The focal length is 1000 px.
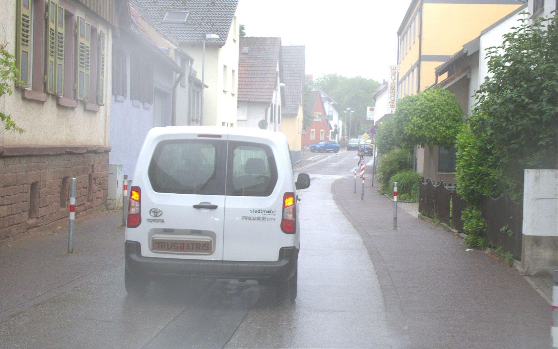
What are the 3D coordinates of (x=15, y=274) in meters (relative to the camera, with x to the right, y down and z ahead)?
(-3.03, 1.18, 11.50)

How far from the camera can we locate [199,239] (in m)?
9.54

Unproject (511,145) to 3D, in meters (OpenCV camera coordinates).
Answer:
(3.14, -0.34, 13.34)

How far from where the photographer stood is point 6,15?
13240 mm

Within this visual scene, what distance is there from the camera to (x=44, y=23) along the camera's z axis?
1587 cm

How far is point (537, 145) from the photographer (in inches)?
511

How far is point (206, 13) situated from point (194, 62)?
1049cm

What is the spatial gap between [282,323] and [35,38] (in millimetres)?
7279

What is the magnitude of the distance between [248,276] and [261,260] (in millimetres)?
232

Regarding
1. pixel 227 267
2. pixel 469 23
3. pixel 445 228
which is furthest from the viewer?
pixel 469 23

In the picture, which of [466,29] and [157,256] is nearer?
[157,256]

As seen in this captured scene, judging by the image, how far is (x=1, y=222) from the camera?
13.4 meters

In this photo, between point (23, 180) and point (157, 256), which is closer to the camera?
point (157, 256)

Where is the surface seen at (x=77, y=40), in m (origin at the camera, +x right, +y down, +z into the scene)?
(-3.64, -2.36, 18.14)

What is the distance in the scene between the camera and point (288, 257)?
9575mm

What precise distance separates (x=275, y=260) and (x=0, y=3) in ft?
19.5

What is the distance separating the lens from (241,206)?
31.4 ft

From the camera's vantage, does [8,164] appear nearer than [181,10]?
Yes

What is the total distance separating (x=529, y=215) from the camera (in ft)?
41.9

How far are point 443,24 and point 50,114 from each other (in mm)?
33345

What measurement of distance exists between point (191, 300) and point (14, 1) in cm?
572

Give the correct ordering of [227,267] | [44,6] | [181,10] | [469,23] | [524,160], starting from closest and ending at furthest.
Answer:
[227,267] < [524,160] < [44,6] < [469,23] < [181,10]

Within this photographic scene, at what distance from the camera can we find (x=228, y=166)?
961cm
